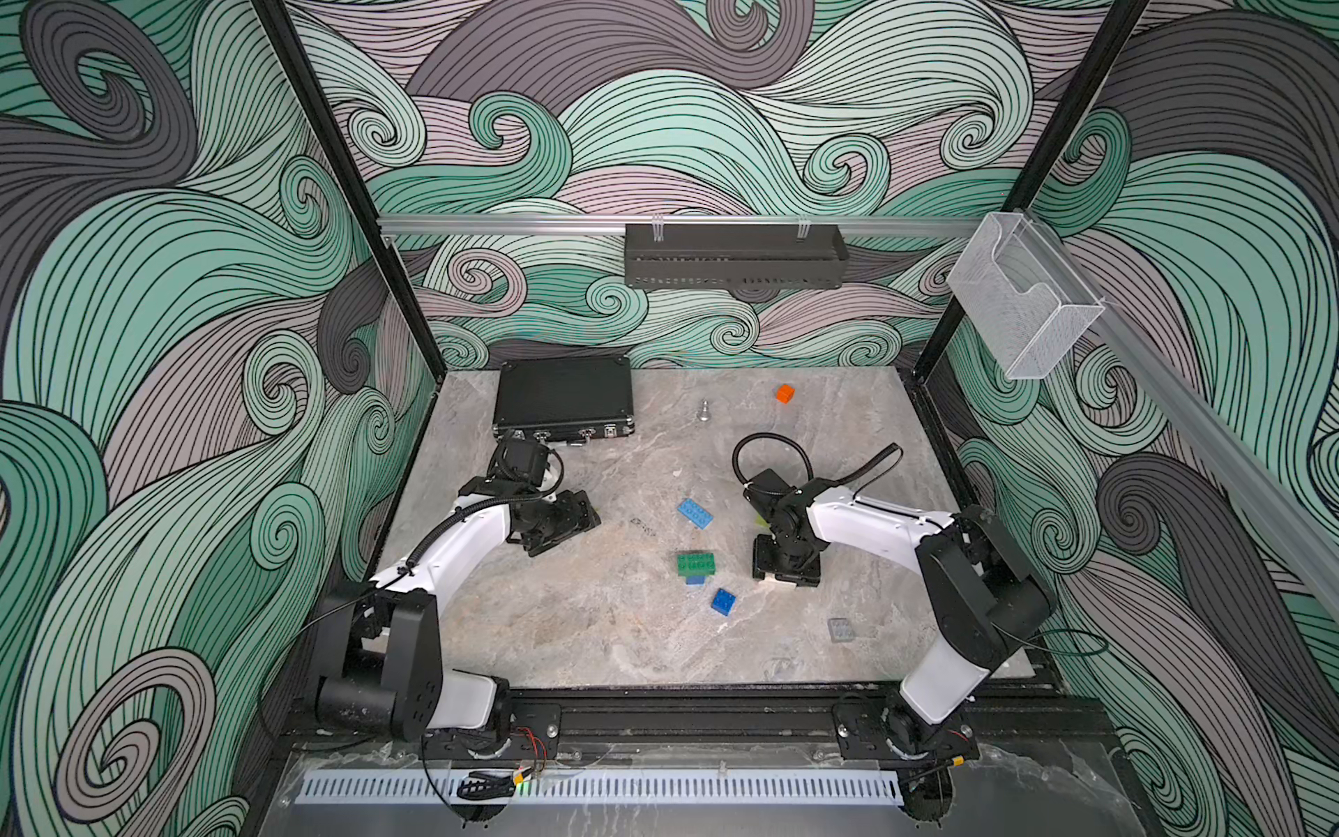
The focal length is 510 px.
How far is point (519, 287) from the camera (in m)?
1.105
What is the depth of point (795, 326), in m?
1.189
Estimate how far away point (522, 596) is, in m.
0.884
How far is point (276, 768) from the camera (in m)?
0.726
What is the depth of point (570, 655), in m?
0.825
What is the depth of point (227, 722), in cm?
66.2
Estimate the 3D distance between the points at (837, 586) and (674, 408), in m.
0.504
